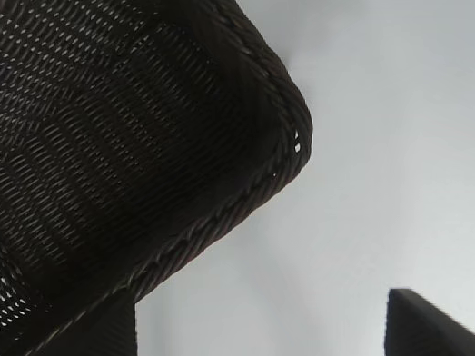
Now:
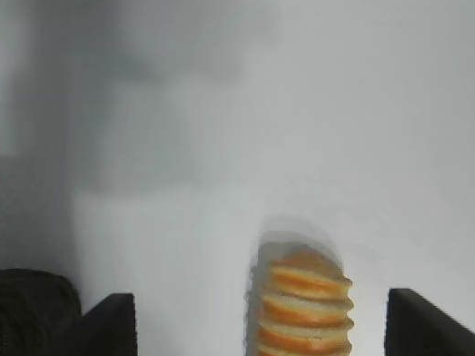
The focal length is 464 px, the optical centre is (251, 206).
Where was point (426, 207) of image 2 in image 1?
out of view
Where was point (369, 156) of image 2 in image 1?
out of view
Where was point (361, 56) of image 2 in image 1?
out of view
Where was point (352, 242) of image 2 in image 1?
out of view
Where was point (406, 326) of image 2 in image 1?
on the gripper
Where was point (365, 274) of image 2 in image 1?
out of view
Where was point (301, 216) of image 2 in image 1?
out of view
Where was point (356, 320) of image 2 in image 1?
out of view
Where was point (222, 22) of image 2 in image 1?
out of view
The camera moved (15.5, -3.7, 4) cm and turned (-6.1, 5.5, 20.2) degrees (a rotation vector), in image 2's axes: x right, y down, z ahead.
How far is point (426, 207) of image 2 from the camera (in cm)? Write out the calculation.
Match in image 1: out of view, so can't triangulate
Estimated depth ≈ 28.8 cm
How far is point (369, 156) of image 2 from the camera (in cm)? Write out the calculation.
Match in image 1: out of view, so can't triangulate
Estimated depth ≈ 28.7 cm
